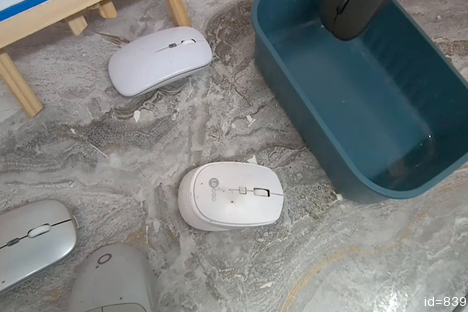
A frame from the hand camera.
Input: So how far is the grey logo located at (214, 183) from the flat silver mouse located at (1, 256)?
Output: Roughly 17 centimetres.
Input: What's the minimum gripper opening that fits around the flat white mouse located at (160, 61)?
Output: Roughly 6 centimetres.
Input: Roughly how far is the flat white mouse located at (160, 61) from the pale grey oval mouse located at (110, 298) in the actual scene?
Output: Roughly 21 centimetres.
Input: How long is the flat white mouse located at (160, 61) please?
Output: Roughly 11 centimetres.
